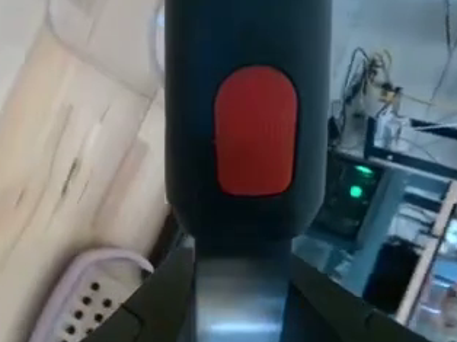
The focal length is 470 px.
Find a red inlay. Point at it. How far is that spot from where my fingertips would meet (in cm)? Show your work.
Where the fingertips would meet: at (234, 268), depth ~ 10.9 cm
Red inlay: at (256, 130), depth ~ 6.9 cm
Ahead = object depth - fingertip depth = 6.9 - 10.9 = -4.0 cm
Right of the fingertips ~ -0.1 cm
Down from the fingertips ~ -2.7 cm
Distance = sqrt(ahead**2 + right**2 + down**2) = sqrt((-4.0)**2 + (-0.1)**2 + (-2.7)**2) = 4.8 cm
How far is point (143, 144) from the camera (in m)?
0.433
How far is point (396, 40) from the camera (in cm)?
359.7
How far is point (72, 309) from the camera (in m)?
0.375
